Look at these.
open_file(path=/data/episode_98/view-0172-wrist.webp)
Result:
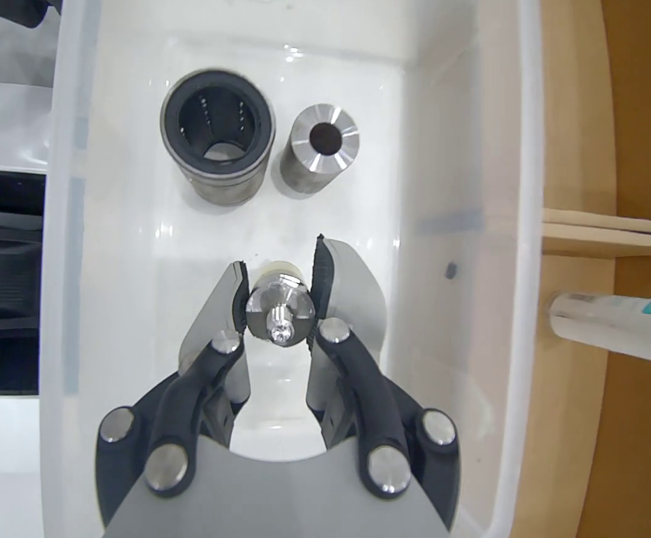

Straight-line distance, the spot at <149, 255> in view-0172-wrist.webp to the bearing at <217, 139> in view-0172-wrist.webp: 89 millimeters.
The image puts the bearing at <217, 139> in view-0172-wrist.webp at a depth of 183 millimeters.
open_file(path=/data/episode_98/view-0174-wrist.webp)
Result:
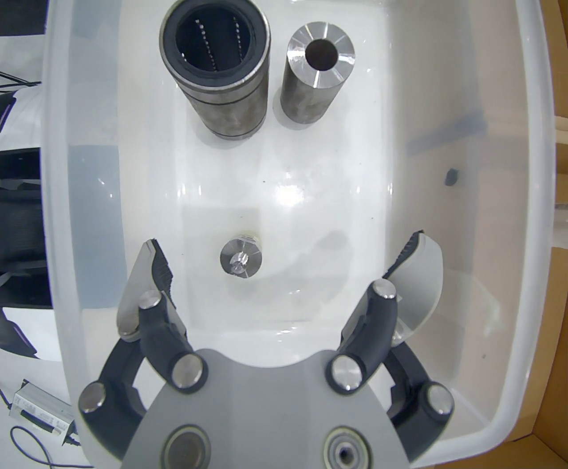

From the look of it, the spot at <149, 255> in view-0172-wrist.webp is 183 millimeters from the camera.
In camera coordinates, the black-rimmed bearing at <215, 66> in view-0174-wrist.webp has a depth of 133 millimeters.
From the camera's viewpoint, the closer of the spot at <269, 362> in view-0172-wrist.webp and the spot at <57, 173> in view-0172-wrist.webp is the spot at <57, 173> in view-0172-wrist.webp.
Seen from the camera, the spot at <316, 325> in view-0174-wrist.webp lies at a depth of 183 millimeters.
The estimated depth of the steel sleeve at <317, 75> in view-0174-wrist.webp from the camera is 113 millimeters.
